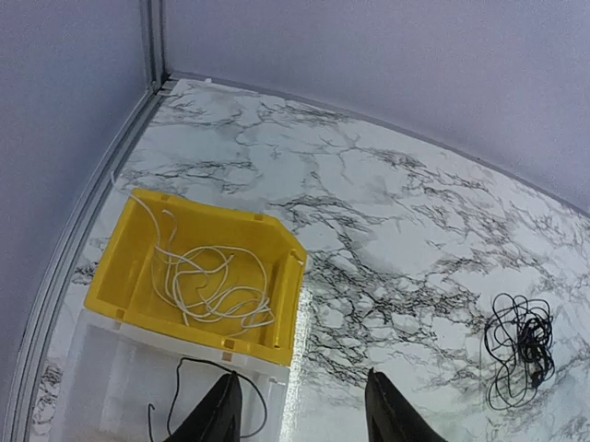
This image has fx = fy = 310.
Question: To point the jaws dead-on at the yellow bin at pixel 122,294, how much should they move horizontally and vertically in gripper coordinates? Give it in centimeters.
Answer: To center the yellow bin at pixel 122,294 on the tool axis, the gripper moves 16.6 cm to the left and 7.3 cm down.

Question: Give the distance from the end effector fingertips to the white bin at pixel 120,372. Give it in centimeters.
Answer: The straight-line distance between the gripper tips and the white bin at pixel 120,372 is 24.8 cm.

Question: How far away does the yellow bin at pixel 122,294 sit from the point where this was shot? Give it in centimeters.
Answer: From the look of it, the yellow bin at pixel 122,294 is 25.0 cm from the camera.

